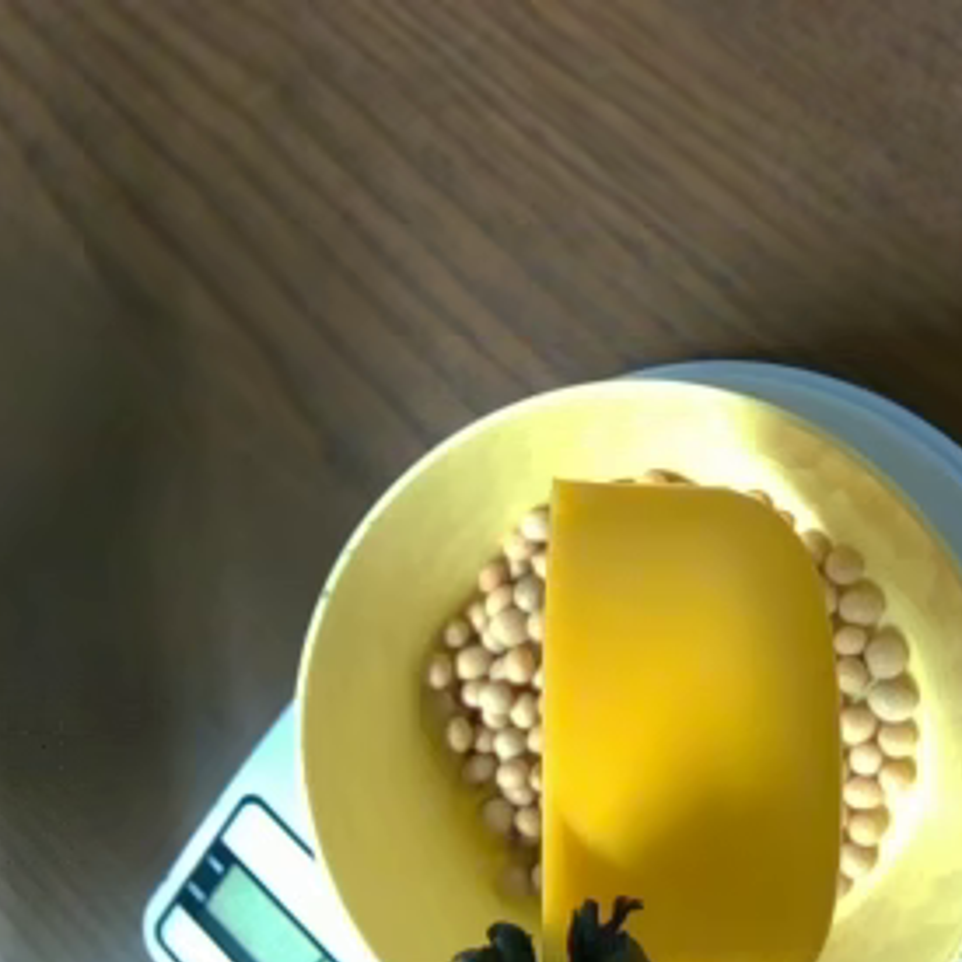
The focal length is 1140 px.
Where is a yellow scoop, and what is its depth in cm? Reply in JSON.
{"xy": [690, 652], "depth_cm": 11.6}
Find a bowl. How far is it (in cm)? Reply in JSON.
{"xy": [411, 855], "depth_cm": 21.3}
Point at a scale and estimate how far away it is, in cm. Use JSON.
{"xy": [257, 946], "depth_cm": 28.1}
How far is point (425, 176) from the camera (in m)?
0.278
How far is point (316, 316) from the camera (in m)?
0.289
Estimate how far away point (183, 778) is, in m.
0.307
